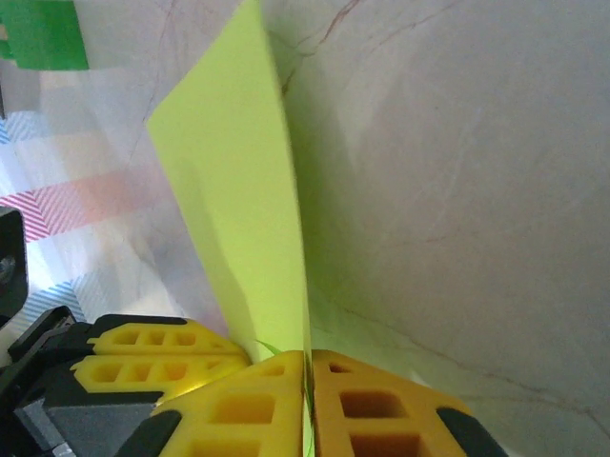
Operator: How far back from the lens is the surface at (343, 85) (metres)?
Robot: 0.078 m.
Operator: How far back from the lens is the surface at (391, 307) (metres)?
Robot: 0.089 m.
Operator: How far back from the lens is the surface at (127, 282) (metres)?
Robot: 0.294 m.
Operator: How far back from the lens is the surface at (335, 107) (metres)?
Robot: 0.082 m.
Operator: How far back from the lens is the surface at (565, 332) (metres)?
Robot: 0.061 m.
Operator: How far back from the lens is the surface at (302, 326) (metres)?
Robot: 0.114 m.
